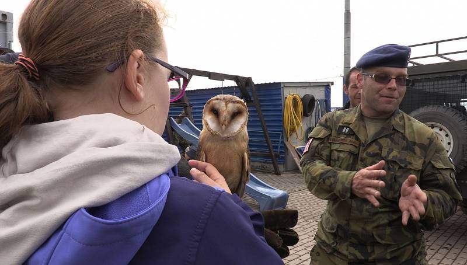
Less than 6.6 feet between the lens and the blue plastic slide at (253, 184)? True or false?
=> false
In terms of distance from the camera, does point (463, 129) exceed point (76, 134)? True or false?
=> true
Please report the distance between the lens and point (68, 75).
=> roughly 4.4 feet
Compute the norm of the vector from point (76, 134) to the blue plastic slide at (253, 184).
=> roughly 12.4 feet
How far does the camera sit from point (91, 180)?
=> roughly 4.1 feet
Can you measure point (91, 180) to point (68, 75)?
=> roughly 1.1 feet
